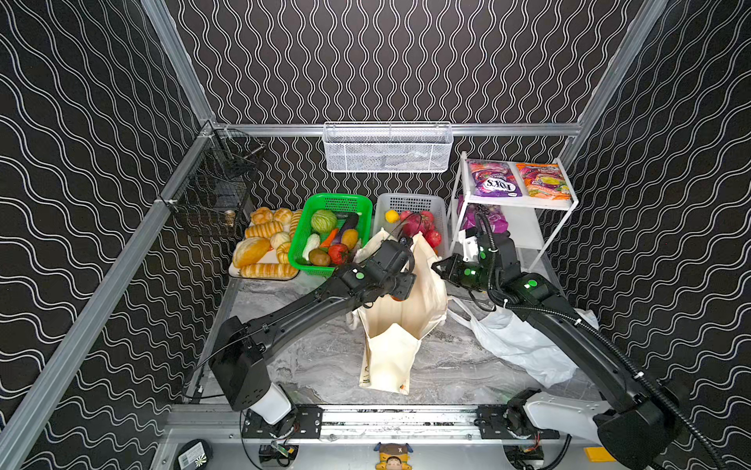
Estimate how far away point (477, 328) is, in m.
0.871
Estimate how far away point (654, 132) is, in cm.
70.1
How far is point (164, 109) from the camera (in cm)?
75.9
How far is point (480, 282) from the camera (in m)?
0.620
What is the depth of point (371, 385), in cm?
80.3
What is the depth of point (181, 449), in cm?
70.5
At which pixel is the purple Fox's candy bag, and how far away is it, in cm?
(489, 178), 80.6 cm
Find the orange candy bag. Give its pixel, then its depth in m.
(543, 181), 0.810 m
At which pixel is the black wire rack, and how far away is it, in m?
(214, 199), 0.940 m
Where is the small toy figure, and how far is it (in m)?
(393, 456), 0.693 m
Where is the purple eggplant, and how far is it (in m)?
(351, 218), 1.175 m
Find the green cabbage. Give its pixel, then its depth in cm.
(322, 221), 110.1 cm
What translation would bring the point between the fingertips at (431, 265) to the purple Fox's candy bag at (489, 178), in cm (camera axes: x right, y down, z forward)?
16.9, -23.6, 4.6
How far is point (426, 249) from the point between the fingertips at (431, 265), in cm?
5.1
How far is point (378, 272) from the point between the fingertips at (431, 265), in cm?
22.1
